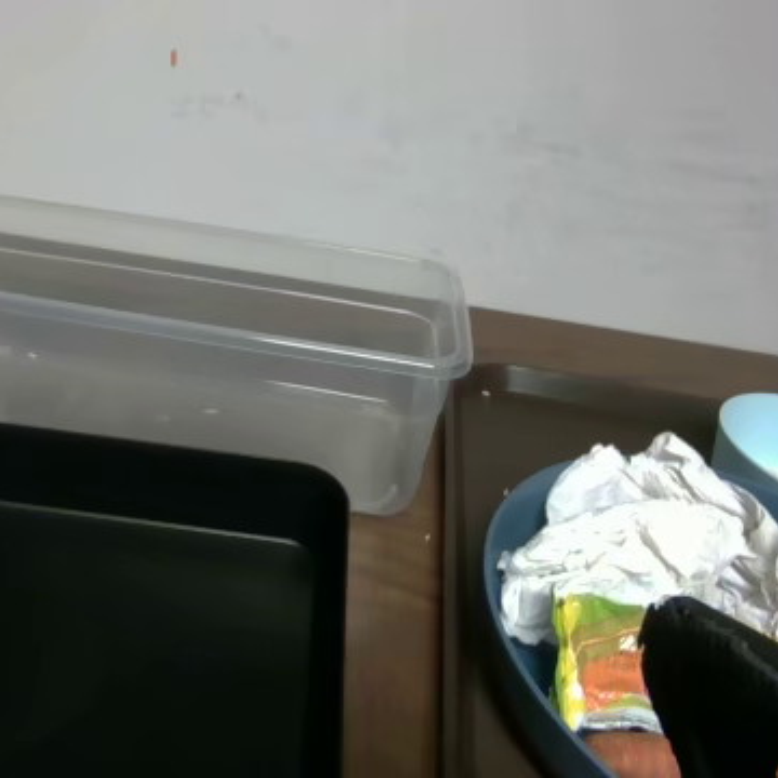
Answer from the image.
Which side of the gripper jaws is the black tray at x=143, y=558 on in the image, right or left? Return JSON. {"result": "left"}
Would 100 millimetres of travel straight ahead put the fingertips short of the black tray at x=143, y=558? Return JSON. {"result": true}
